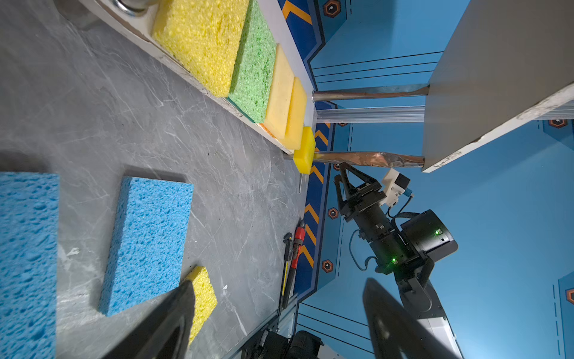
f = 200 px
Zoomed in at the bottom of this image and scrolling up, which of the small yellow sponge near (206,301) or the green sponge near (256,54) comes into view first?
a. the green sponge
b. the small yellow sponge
b. the small yellow sponge
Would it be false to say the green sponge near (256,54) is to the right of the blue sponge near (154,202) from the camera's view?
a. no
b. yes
a. no
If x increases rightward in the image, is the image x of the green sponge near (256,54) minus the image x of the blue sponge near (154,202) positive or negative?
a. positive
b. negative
a. positive
